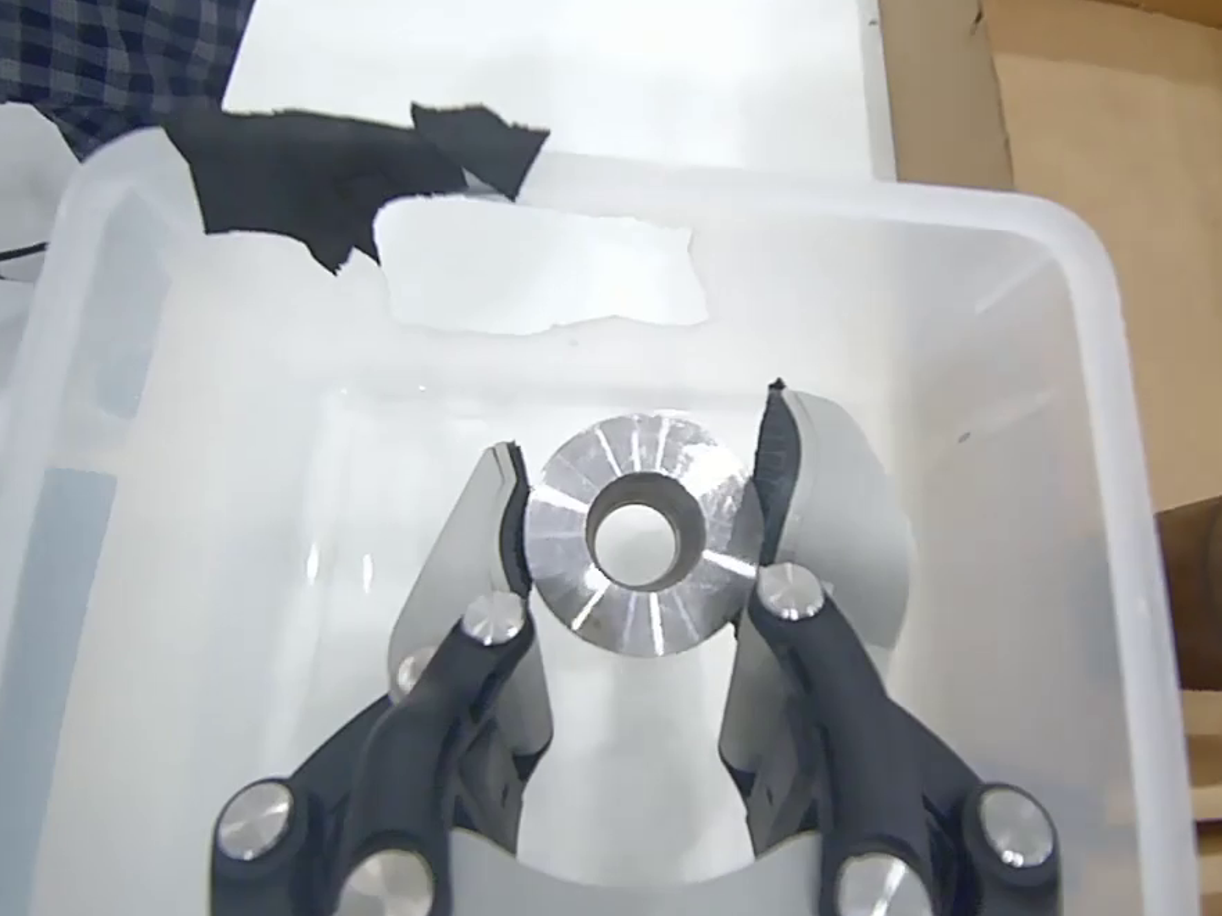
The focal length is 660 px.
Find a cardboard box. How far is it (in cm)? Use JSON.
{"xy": [1207, 54], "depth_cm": 28.1}
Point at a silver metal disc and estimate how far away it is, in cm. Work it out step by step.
Location: (665, 466)
Edges: (643, 413), (643, 654)
Span in the image = 654 - 413 = 241 px
Actual span ≈ 4.0 cm
Depth = focal length × actual span / span in the image = 660 × 4.0 / 241 = 11.0 cm
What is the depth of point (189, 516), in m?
0.15
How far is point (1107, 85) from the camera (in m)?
0.27
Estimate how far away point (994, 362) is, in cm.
14.9
